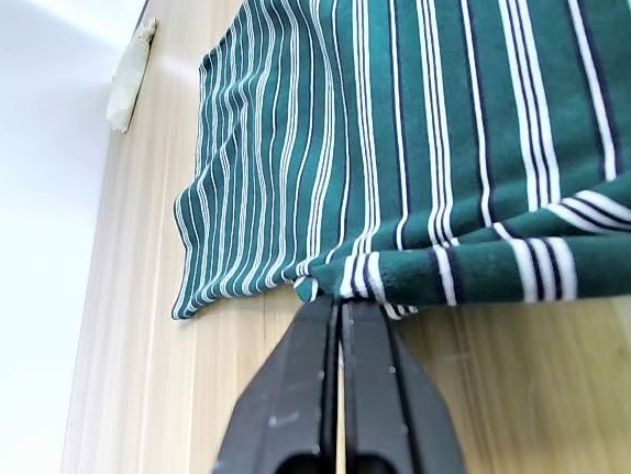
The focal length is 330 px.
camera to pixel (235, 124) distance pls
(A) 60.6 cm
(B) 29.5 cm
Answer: B
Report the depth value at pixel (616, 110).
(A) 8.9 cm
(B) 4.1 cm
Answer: A
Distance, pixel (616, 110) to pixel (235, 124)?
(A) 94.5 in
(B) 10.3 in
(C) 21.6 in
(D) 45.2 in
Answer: B
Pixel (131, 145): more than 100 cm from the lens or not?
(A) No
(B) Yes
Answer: A
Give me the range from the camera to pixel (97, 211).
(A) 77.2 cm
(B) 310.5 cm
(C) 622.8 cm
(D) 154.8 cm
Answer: A
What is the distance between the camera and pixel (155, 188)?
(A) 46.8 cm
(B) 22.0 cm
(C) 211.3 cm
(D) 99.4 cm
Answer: A
